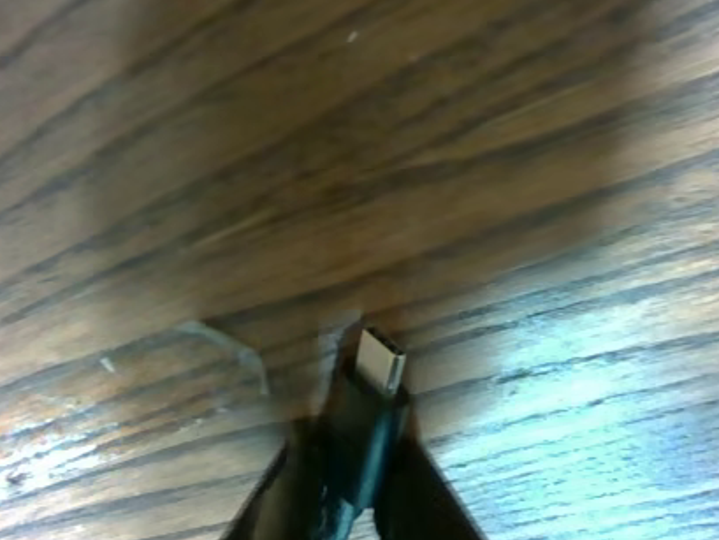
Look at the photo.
distance camera point <549, 403>
Measure in inches. Number only. 3.5
Does the camera see point <190, 176> from a shorter distance than point <72, 491>? (Y/N) Y
Depth to point <422, 88>, please. Measure in inches. Number only. 2.7
How far does the camera sit from point <600, 410>? Measure in inches. Number only. 3.5
